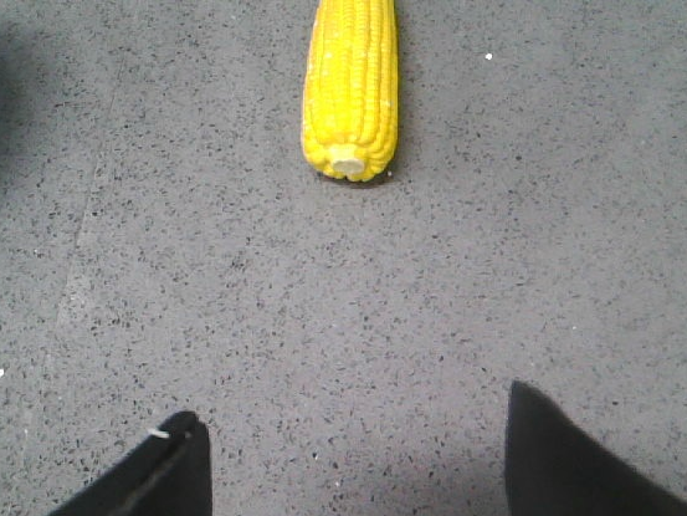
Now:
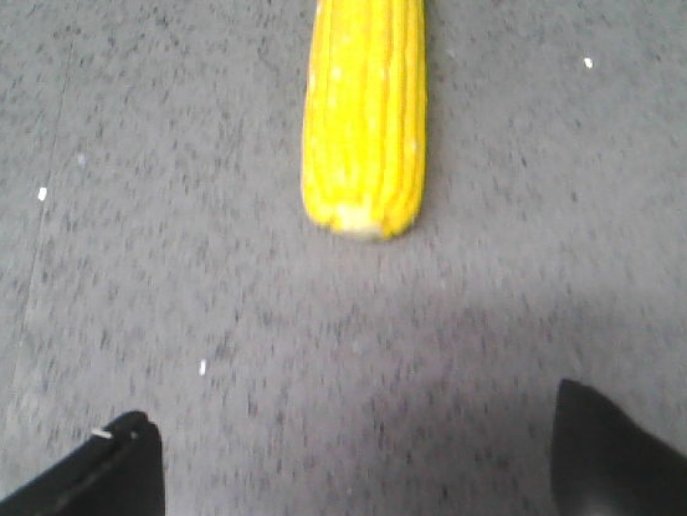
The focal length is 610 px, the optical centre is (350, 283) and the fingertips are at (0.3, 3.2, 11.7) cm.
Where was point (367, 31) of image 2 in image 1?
[352, 28]
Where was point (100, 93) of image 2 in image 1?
[144, 89]
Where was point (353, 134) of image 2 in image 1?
[340, 94]
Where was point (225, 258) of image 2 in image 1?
[239, 200]
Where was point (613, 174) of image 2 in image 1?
[549, 141]
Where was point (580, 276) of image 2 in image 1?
[525, 210]
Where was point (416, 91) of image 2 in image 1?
[390, 69]
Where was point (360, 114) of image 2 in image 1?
[346, 80]
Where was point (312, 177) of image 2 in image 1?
[309, 125]
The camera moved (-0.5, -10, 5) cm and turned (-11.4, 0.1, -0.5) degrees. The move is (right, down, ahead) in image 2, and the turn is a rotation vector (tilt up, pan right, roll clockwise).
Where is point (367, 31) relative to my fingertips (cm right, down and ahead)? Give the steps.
Match in image 1: (352, 28)
Lens distortion: small
With the camera's turn undone = (352, 28) rotated by (11.4, -0.1, 0.5) degrees = (354, -130)
Parallax in y = -130 - 31 = -161 px
Pixels from centre = -130 - 283 = -413 px
Depth = (focal length * move down - pixels from centre * move ahead) / parallax = (610 * (-10) - (-413) * 5) / (-161) = (-6100 - (-2065)) / (-161) = -4035 / (-161) = 25.1 cm
Right of the camera = (x - centre x) * depth / focal length = (367 - 350) * 25.1 / 610 = 0.7 cm
Down from the camera = (y - centre y) * depth / focal length = (31 - 283) * 25.1 / 610 = -10.4 cm
From the fingertips = (right, down, depth) - fingertips = (0.7, -10.4, 25.1) - (0.3, 3.2, 11.7) = (0.4, -13.6, 13.4) cm
Between the fingers? no
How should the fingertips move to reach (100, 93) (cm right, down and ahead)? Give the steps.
Match in image 1: (144, 89)
Lens distortion: small
With the camera's turn undone = (144, 89) rotated by (11.4, -0.1, 0.5) degrees = (127, -58)
Parallax in y = -58 - 93 = -151 px
Pixels from centre = -58 - 283 = -341 px
Depth = (focal length * move down - pixels from centre * move ahead) / parallax = (610 * (-10) - (-341) * 5) / (-151) = (-6100 - (-1705)) / (-151) = -4395 / (-151) = 29.1 cm
Right of the camera = (x - centre x) * depth / focal length = (100 - 350) * 29.1 / 610 = -11.9 cm
Down from the camera = (y - centre y) * depth / focal length = (93 - 283) * 29.1 / 610 = -9.1 cm
From the fingertips = (right, down, depth) - fingertips = (-11.9, -9.1, 29.1) - (0.3, 3.2, 11.7) = (-12.2, -12.3, 17.4) cm
Between the fingers? no
